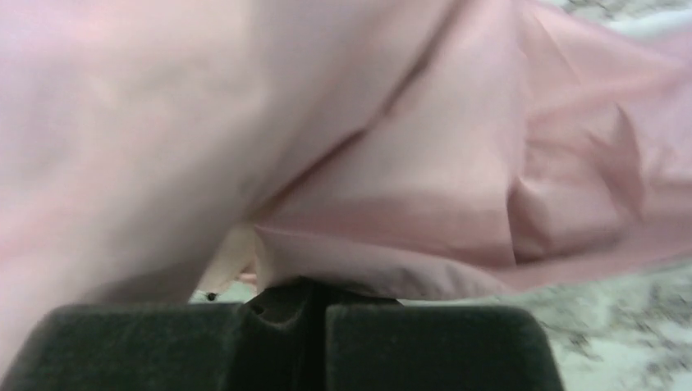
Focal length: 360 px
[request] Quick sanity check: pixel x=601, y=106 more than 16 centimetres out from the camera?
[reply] No
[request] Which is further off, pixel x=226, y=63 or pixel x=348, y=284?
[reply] Pixel x=226, y=63
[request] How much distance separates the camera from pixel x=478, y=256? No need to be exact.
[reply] 13 centimetres
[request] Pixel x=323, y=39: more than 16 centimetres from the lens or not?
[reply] No
